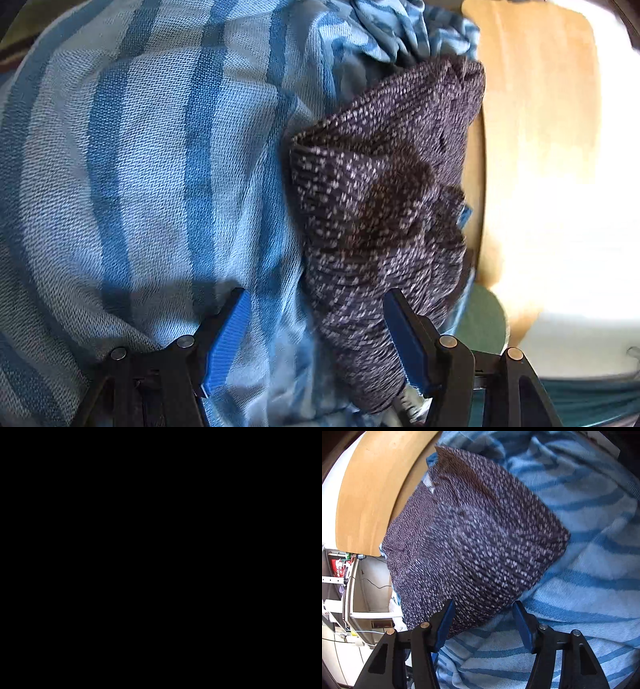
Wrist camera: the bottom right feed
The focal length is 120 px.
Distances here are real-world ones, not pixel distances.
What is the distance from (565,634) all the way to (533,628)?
0.081 feet

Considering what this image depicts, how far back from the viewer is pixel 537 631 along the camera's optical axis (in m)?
0.066

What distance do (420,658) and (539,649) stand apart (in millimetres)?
67

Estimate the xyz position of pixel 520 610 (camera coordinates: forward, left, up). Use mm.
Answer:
(91, -32, -34)

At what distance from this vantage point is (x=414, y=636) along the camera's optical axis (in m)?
0.064

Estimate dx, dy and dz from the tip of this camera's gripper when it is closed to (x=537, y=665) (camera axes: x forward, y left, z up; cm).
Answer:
(-8.9, -2.6, -1.0)

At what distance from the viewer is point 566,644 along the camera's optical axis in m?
0.052

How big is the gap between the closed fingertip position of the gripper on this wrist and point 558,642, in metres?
0.089

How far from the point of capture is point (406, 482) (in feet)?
1.183

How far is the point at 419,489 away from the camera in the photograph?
13.11 inches

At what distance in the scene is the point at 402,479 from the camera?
13.31 inches

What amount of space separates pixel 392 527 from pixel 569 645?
23.19 inches

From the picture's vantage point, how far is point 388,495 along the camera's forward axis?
35.5 cm

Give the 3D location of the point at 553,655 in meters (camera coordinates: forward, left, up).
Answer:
(0.043, -0.037, -0.045)

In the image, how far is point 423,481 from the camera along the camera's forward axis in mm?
331

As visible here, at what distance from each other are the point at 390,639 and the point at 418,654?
0.029m

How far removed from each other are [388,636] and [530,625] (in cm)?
10.3

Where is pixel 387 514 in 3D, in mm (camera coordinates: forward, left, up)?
(414, 450, 263)

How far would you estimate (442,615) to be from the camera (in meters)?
0.094

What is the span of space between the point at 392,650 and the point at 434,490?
1.174 feet
